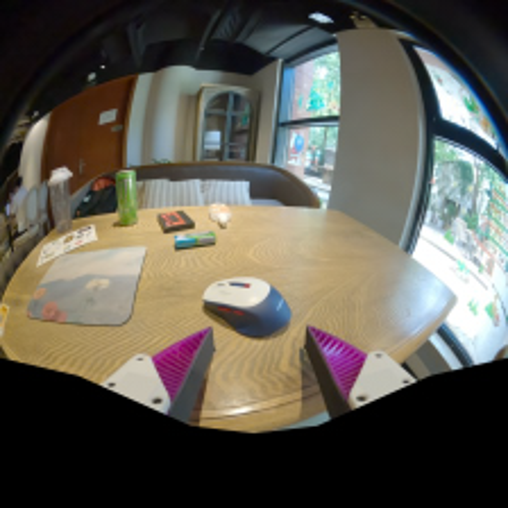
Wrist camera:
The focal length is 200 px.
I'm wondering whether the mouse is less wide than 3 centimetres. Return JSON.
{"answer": false}
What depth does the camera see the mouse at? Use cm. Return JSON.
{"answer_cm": 20.6}
